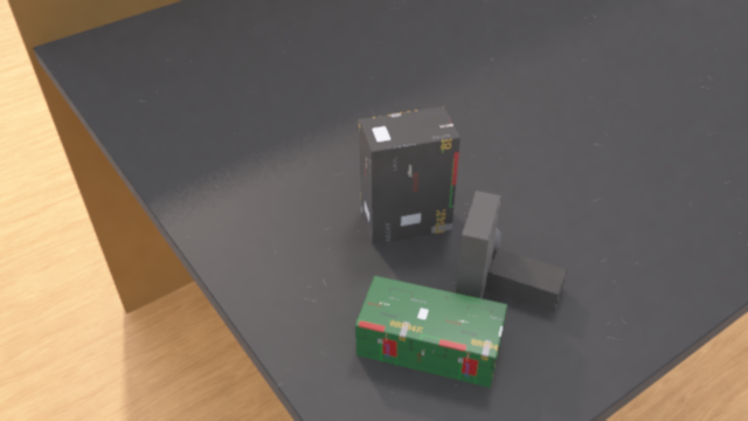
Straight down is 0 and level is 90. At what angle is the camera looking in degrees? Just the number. 46
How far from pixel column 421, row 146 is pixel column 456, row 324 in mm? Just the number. 219
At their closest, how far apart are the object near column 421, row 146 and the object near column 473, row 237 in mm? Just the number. 59
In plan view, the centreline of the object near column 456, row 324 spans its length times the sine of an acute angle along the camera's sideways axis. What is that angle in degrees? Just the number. 73
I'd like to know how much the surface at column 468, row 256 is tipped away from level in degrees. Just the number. 90
